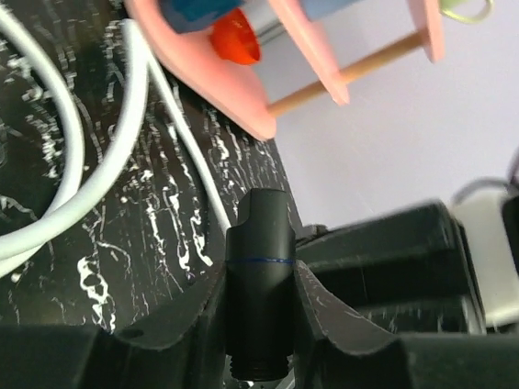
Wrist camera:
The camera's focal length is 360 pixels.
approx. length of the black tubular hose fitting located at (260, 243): 6 cm
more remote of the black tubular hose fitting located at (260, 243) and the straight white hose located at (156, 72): the straight white hose
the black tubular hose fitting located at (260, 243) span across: 2 cm
